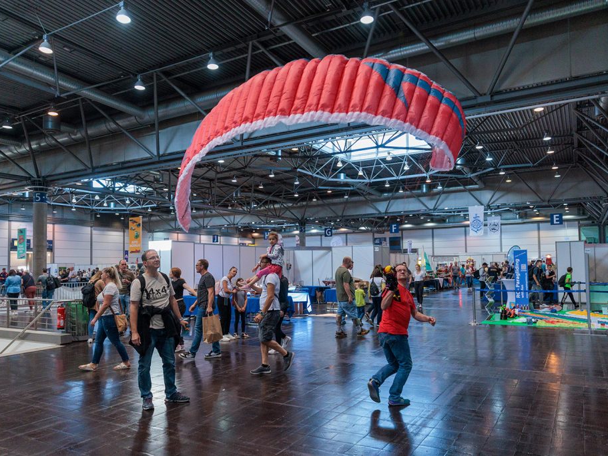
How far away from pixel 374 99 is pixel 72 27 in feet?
30.7

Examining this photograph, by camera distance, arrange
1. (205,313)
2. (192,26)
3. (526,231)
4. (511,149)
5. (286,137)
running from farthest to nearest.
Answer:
(526,231)
(511,149)
(286,137)
(192,26)
(205,313)

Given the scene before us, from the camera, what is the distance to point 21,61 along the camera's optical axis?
11321mm

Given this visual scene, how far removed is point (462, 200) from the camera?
1164 inches

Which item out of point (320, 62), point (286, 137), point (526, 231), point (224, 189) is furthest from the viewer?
point (526, 231)

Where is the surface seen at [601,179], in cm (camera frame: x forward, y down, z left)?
(2304, -237, -1467)

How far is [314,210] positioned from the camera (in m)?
36.0

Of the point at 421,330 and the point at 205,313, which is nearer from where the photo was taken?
the point at 205,313

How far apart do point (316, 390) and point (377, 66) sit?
4.43 meters

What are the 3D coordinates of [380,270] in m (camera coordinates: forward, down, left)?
(12.23, 1.11, -1.98)

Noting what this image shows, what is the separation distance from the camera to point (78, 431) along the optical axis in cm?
505

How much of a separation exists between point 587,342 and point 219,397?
26.8 ft

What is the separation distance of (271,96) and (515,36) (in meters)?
6.51

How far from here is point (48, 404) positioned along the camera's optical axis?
20.0ft

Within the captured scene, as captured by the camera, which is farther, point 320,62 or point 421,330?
point 421,330

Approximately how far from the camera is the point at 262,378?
285 inches

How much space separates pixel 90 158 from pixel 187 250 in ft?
15.6

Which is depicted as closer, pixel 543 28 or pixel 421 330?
pixel 543 28

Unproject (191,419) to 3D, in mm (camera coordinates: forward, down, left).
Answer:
(5344, 2171, 1270)

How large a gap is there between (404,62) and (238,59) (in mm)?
4202

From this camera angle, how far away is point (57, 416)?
557 cm

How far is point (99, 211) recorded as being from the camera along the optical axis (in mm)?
43365

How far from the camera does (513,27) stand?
9430 millimetres
